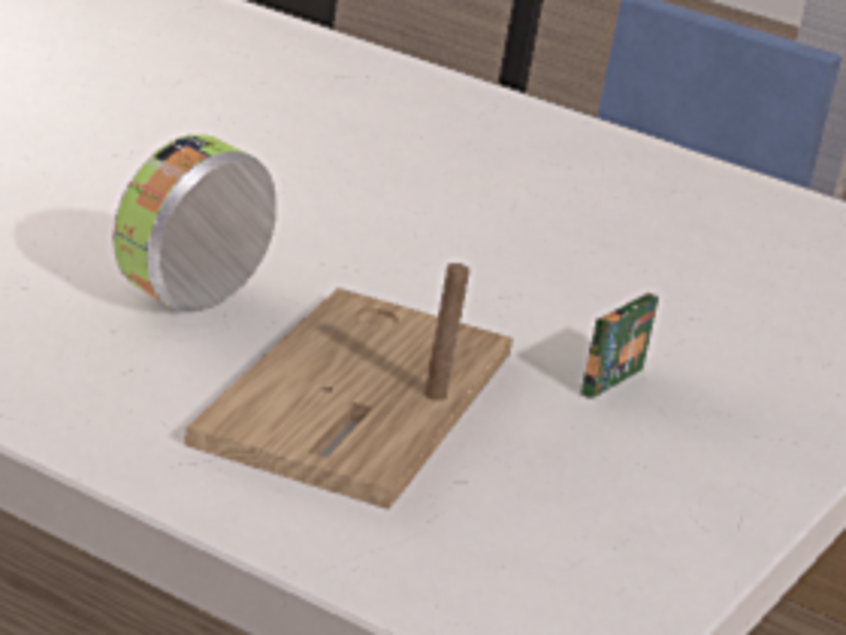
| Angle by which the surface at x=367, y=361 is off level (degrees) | 0 |
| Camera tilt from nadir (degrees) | 66 |
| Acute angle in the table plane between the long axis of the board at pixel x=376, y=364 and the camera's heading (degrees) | 15 |
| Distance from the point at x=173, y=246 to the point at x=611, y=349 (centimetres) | 21.9 |
